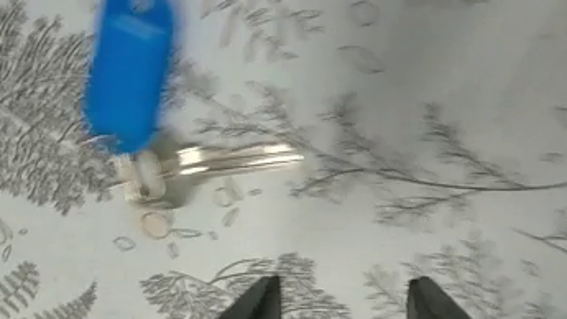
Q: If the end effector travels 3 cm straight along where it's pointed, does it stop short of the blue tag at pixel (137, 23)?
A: yes
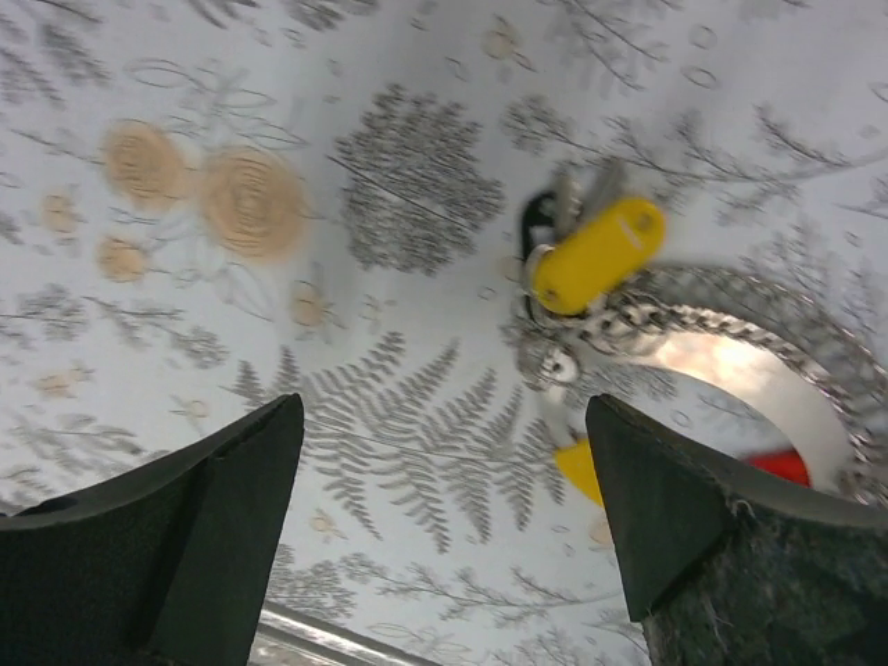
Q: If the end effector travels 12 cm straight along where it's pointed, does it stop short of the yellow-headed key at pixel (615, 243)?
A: no
